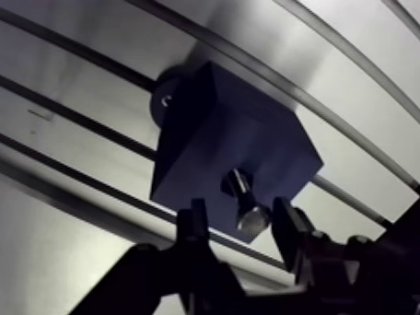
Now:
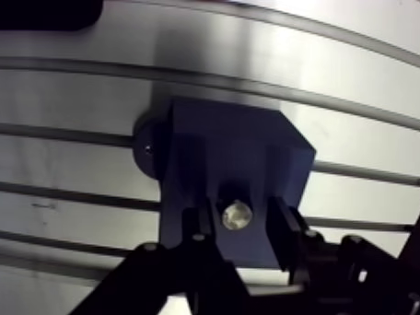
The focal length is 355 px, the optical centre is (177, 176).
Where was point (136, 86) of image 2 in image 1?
[179, 37]
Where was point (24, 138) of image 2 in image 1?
[49, 44]
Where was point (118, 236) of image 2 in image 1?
[102, 168]
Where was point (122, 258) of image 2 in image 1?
[93, 188]
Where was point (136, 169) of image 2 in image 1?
[148, 114]
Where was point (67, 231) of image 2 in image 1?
[52, 146]
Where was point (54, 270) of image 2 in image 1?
[23, 179]
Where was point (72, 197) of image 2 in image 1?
[70, 116]
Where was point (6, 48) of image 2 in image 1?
out of view
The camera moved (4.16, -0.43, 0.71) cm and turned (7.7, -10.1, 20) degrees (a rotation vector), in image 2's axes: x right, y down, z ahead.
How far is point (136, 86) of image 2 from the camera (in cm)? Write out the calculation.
In image 1: (179, 37)
Lens distortion: too large to triangulate
Depth by eye: about 22.5 cm
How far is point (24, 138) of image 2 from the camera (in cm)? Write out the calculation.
In image 1: (49, 44)
Lens distortion: too large to triangulate
Depth by eye: about 24.1 cm
